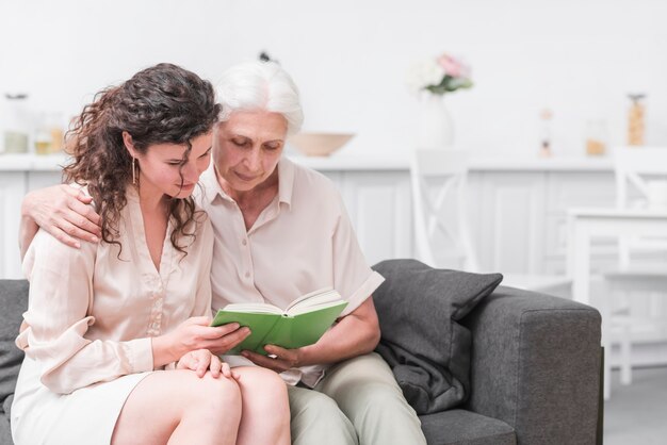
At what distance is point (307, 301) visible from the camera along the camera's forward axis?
6.20 ft

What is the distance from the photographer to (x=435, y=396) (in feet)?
7.20

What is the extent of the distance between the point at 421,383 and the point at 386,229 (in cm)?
203

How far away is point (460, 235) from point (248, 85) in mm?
2002

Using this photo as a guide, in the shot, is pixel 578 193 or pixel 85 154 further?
pixel 578 193

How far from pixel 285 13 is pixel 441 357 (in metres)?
2.72

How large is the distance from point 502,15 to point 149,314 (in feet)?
11.0

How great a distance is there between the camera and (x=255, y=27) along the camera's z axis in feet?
14.9

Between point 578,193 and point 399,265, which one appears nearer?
point 399,265

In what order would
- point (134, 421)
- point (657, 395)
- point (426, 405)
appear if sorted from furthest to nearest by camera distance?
point (657, 395), point (426, 405), point (134, 421)

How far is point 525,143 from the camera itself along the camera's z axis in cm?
492

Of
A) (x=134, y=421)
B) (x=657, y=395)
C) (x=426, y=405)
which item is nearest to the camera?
(x=134, y=421)

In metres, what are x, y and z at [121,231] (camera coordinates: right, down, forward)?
(-0.40, 0.02, 1.89)

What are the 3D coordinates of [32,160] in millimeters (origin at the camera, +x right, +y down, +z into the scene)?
(-1108, -230, 3650)

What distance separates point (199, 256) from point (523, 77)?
3213 millimetres

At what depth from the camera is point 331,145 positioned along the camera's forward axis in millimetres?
4203

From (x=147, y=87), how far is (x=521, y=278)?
88.6 inches

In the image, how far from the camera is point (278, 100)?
210cm

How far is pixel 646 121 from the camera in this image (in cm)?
497

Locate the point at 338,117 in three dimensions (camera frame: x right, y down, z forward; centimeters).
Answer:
(2, -50, 469)

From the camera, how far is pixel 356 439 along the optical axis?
6.32 ft

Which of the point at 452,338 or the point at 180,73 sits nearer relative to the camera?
the point at 180,73

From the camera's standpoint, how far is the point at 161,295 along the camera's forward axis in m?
1.92
